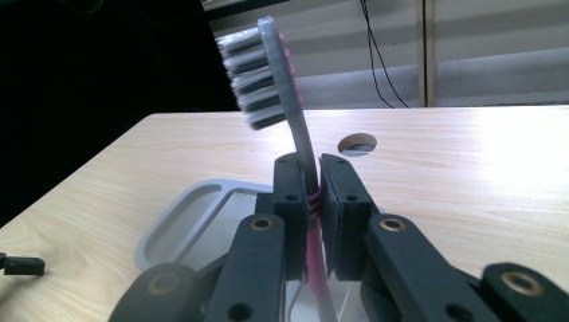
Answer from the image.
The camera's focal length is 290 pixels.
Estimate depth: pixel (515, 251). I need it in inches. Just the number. 8.6
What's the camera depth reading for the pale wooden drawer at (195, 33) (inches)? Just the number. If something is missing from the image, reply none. none
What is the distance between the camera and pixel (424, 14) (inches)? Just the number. 45.3
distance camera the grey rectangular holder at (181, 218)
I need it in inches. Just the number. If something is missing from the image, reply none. 8.2
